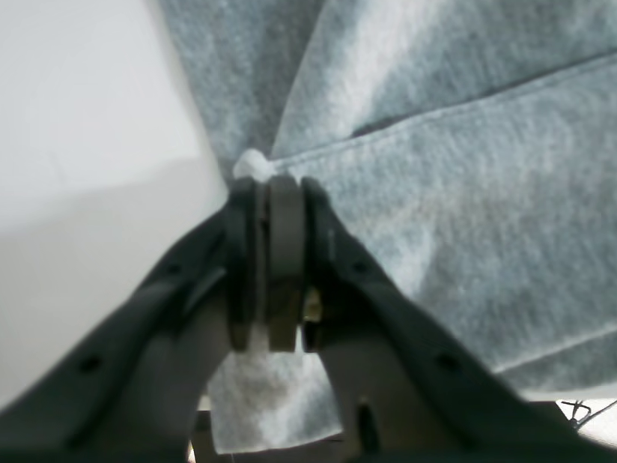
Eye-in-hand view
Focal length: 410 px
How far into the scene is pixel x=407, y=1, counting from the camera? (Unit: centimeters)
About 12.1 centimeters from the camera.
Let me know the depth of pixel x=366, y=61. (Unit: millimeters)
I'd say 125 millimeters.
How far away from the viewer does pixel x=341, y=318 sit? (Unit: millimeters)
Roughly 87 millimeters.
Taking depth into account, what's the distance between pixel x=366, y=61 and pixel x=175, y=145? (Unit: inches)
My estimate is 2.8 inches.
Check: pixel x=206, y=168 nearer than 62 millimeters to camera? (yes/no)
No.
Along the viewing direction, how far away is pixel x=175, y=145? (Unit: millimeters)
144 millimeters.
